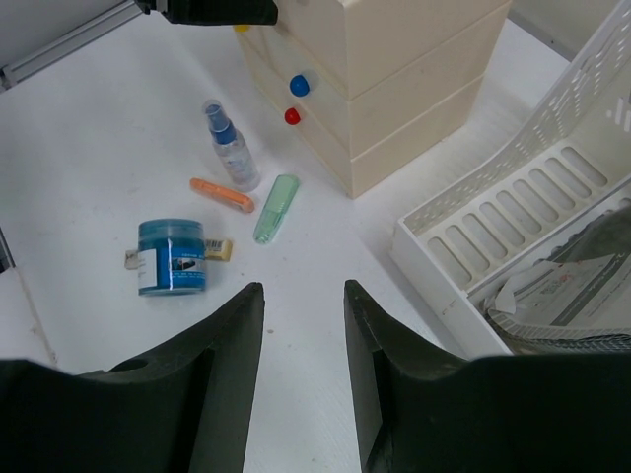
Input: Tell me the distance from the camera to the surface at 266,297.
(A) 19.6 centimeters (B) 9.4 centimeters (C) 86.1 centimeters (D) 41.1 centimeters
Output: D
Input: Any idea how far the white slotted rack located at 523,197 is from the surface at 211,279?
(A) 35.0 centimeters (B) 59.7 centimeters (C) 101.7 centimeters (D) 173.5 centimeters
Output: A
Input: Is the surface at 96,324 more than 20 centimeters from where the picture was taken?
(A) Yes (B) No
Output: A
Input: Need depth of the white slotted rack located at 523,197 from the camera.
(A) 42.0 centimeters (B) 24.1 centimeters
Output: A
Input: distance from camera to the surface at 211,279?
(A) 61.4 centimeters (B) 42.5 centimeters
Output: B
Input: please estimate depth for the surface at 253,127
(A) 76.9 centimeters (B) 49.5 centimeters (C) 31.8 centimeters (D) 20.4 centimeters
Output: B
